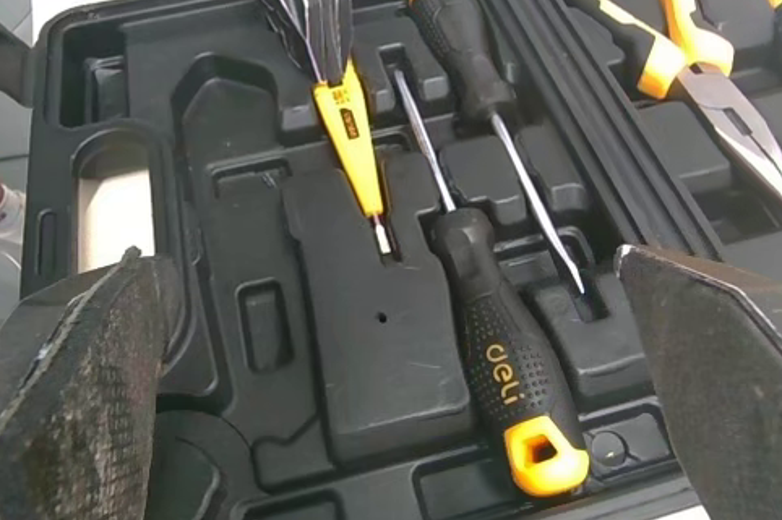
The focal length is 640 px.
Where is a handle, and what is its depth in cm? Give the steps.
Location: (516, 381)
Opposite edges: (445, 214), (564, 491)
Apparent size = sqrt((564 - 445)**2 + (491 - 214)**2) = 301 px
Real size ~ 8.5 cm
Depth = focal length * real size / apparent size = 640 * 8.5 / 301 = 18.1 cm
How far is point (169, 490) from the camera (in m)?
0.165
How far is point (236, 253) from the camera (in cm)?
21.2
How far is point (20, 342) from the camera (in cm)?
6.6
